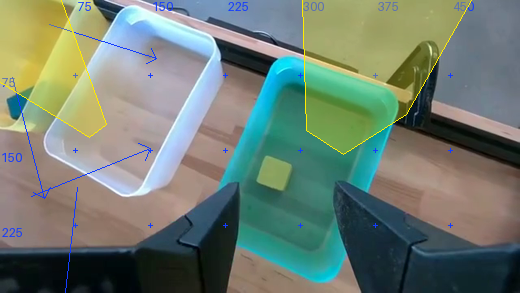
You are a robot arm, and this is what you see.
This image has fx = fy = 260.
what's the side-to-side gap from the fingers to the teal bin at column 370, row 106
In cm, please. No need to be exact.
11 cm to the right
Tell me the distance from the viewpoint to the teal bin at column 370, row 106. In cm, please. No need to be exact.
approx. 29 cm
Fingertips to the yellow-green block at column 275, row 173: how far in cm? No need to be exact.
approx. 17 cm
